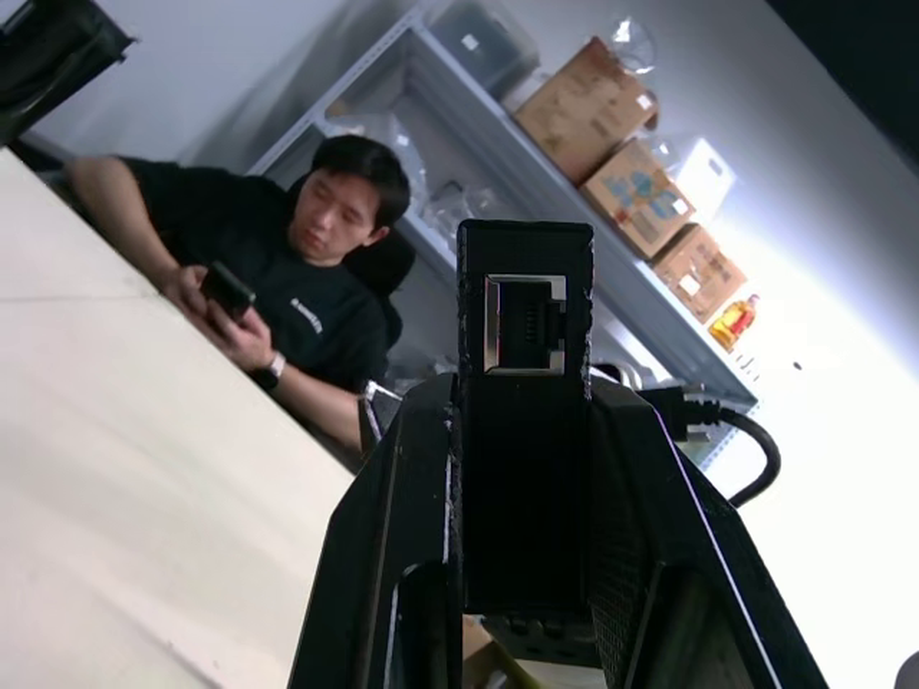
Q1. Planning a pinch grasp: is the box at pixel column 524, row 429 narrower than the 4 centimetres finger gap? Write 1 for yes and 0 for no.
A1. 1

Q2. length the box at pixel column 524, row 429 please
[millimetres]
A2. around 59 millimetres

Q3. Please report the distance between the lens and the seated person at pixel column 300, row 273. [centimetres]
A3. around 110.6 centimetres

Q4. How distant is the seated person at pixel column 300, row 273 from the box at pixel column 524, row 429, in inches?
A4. around 42.6 inches

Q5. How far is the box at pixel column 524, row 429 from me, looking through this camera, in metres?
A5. around 0.084 metres

